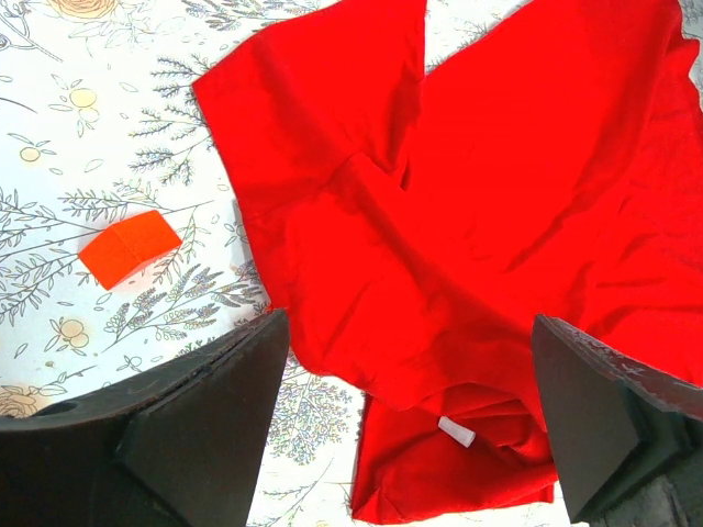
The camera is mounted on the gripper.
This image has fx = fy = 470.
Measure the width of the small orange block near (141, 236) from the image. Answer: roughly 2.6cm
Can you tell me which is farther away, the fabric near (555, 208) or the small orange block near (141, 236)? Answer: the fabric
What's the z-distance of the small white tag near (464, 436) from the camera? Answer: roughly 32.3cm
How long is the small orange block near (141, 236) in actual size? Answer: roughly 4.8cm
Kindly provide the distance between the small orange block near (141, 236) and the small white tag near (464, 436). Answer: roughly 23.6cm
